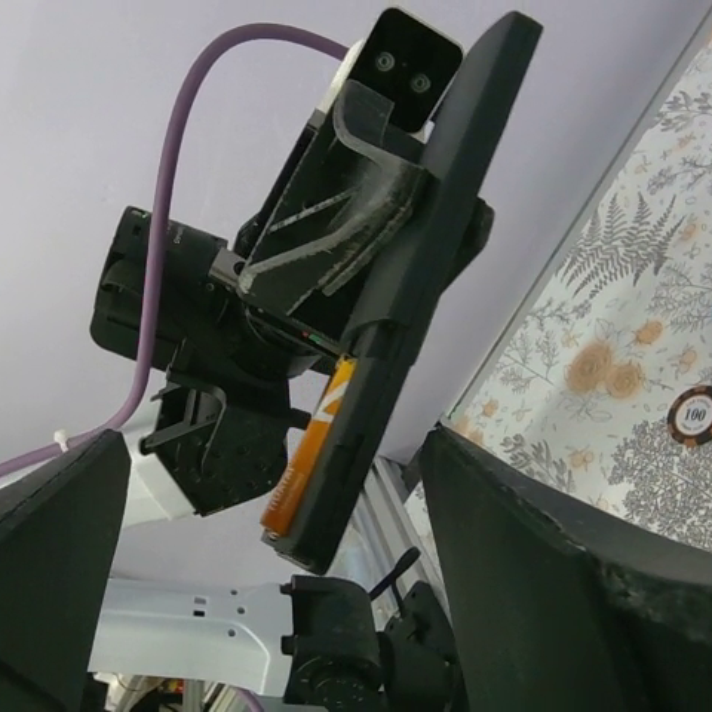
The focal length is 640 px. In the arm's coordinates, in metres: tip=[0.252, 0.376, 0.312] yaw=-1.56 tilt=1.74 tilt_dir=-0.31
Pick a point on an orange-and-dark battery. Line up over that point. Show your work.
Orange-and-dark battery: pixel (287, 496)
Where the gripper would land: right of the image
Gap right in the image ~ -0.004 m
Gap up in the image ~ -0.013 m
Image right, in the arm's axes = (cos(yaw), sin(yaw)) = (cos(-1.56), sin(-1.56)) = (0.011, -1.000)
Image up, in the arm's axes = (-sin(yaw), cos(yaw)) = (1.000, 0.011)
Move = gap right * image right + gap up * image up = -0.004 * (0.011, -1.000) + (-0.013) * (1.000, 0.011) = (-0.013, 0.004) m
New position = tip + move = (0.252, 0.376) + (-0.013, 0.004) = (0.239, 0.380) m
Distance to move = sqrt((-0.013)**2 + 0.004**2) = 0.014 m
Lined up to begin with (within 0.02 m)? 0.014 < 0.02, so yes
